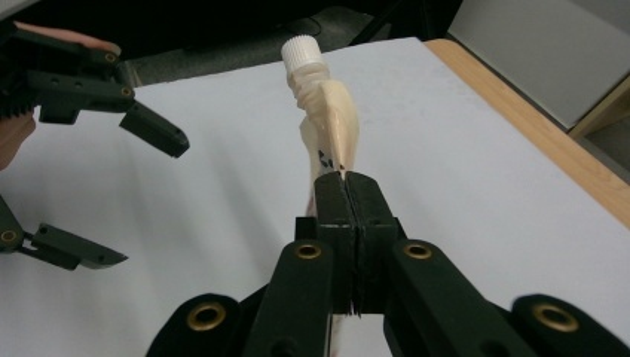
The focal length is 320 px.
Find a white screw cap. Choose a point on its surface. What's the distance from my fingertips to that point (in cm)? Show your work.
Where the fingertips would meet: at (339, 197), depth ≈ 11.2 cm
White screw cap: at (300, 51), depth ≈ 11.8 cm
Ahead = object depth - fingertip depth = 11.8 - 11.2 = 0.6 cm
Right of the fingertips ≈ -1.4 cm
Down from the fingertips ≈ -5.3 cm
Total distance = √(ahead² + right² + down²) = √(0.6² + (-1.4)² + (-5.3)²) = 5.5 cm
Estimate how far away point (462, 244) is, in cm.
27.3
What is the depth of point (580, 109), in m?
1.185
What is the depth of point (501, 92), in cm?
43.7
